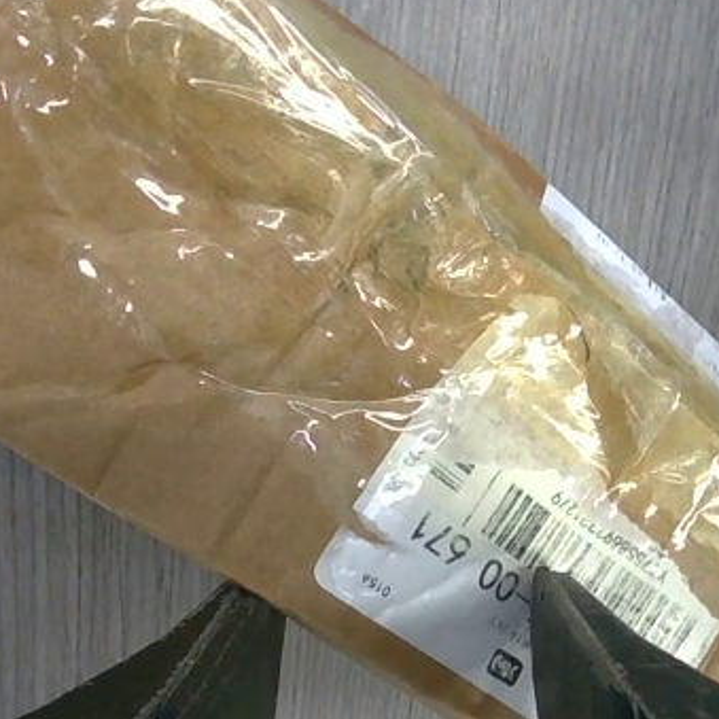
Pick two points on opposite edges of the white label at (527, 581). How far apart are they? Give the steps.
Physical size ~ 4.1 cm
Opposite edges: (464, 677), (594, 483)
Apparent size = sqrt((594 - 464)**2 + (677 - 483)**2) = 234 px
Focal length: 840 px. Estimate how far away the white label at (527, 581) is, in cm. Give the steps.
Depth = focal length * physical size / apparent size = 840 * 4.1 / 234 = 14.7 cm
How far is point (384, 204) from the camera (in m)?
0.128
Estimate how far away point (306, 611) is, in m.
0.136
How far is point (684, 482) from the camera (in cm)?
15.1
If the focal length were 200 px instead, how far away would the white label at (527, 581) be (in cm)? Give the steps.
Depth = focal length * physical size / apparent size = 200 * 4.1 / 234 = 3.5 cm
